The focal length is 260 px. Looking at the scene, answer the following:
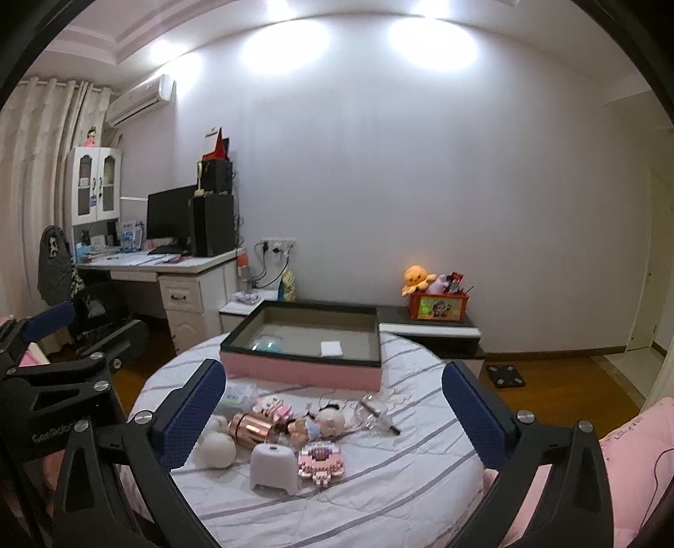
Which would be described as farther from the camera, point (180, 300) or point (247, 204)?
point (247, 204)

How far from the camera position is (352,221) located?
148.5cm

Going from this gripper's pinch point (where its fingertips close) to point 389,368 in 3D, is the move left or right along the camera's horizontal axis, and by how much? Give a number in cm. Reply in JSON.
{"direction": "right", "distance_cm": 10.3}

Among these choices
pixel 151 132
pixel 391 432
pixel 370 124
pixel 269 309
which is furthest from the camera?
pixel 151 132

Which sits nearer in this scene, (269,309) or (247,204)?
(269,309)

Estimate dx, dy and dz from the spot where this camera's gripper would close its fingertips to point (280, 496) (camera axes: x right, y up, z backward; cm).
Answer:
(-5.4, -18.1, -7.5)

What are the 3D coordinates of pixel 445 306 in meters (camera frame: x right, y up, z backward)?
(0.624, -0.095, -1.329)

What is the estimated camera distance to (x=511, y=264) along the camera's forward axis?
138.9 centimetres

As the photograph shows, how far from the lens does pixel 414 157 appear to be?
4.342ft

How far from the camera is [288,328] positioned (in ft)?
1.955

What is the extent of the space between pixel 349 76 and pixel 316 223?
1011 mm

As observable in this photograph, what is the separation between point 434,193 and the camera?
1.362m

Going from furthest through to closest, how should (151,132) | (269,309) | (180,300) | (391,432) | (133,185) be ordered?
(133,185) → (151,132) → (180,300) → (269,309) → (391,432)

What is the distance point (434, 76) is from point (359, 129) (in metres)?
0.667

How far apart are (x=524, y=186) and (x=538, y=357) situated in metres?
1.279

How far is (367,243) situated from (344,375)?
1.204 m

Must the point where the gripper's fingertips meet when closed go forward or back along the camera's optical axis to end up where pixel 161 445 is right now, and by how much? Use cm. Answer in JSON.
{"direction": "back", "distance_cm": 7.0}

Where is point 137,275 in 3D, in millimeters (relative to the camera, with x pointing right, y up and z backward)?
(-1137, 79, -1218)

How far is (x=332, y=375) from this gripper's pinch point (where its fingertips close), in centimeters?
27.9

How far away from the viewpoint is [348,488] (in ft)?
0.717

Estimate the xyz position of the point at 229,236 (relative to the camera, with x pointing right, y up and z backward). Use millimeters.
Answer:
(-625, 323, -1491)

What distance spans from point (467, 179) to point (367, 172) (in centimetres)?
61.5

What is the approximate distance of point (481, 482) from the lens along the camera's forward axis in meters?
0.199

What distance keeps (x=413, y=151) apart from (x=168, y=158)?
1.776 metres

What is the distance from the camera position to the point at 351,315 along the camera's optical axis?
1.959 ft

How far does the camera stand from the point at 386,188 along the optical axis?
1400mm

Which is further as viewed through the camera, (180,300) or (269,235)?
(269,235)
